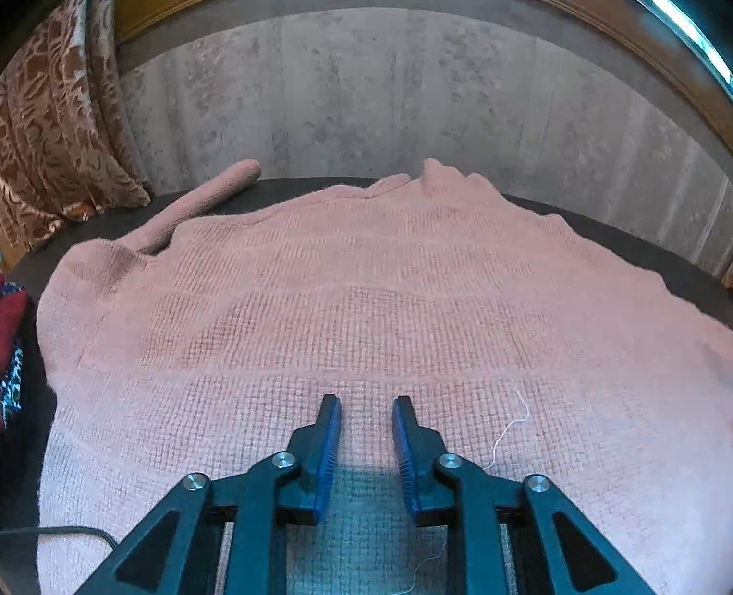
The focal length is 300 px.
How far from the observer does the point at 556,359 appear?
0.137 metres

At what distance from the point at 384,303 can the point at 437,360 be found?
0.043 meters

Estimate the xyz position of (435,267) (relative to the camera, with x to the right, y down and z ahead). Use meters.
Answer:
(0.044, -0.020, 0.187)

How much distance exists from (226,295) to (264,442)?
0.310 ft

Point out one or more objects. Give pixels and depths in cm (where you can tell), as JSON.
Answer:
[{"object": "pink sweater", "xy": [372, 297], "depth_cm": 16.3}, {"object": "dark counter", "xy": [286, 190]}]

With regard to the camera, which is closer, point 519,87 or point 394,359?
point 394,359

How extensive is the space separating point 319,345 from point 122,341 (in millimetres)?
130

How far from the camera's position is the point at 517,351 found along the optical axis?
139 mm

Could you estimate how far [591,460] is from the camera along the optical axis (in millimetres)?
94

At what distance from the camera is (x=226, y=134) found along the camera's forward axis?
14.25 inches

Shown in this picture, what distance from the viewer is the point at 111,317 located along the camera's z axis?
0.500 ft

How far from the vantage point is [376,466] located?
0.329 ft

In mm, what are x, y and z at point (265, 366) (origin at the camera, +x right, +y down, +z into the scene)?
(-47, 32, 130)

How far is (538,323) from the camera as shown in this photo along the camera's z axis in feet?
0.510

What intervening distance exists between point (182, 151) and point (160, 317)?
37.9cm

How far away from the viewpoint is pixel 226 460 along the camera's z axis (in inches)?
3.80

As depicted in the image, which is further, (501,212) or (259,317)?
(501,212)

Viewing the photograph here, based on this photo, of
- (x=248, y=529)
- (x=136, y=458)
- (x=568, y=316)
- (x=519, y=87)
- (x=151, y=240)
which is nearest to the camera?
(x=248, y=529)
